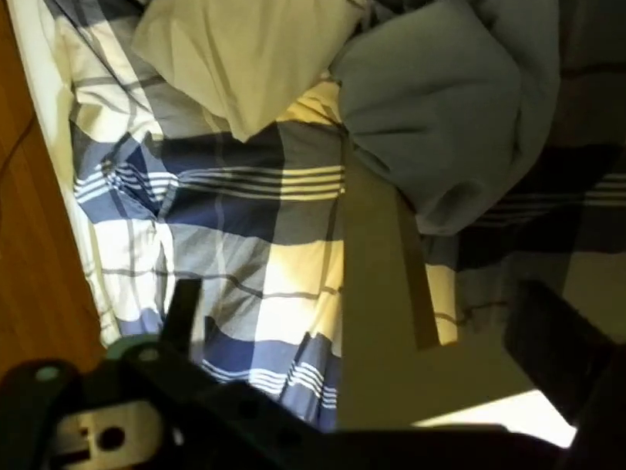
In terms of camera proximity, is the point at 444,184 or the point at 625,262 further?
the point at 625,262

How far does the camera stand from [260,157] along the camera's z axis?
70.8 cm

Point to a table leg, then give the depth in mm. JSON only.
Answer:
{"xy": [378, 273], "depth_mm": 441}

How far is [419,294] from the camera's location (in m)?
0.410

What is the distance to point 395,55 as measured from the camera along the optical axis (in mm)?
568

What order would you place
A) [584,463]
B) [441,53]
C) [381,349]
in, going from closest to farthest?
1. [584,463]
2. [381,349]
3. [441,53]

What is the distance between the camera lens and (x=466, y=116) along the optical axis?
0.558 meters

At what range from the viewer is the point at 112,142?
2.310 feet

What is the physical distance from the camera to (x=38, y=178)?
1642 mm

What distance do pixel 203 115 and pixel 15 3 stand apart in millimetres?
265

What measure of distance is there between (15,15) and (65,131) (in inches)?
5.88

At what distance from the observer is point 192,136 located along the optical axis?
0.708 m

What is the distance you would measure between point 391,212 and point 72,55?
17.30 inches

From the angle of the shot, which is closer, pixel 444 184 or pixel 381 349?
pixel 381 349

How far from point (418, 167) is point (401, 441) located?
48.7 centimetres

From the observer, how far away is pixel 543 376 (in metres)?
0.151

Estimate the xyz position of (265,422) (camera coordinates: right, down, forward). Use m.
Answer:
(-0.007, 0.029, 0.086)

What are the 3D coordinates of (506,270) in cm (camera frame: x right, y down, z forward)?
(25.4, 4.8, 78.8)
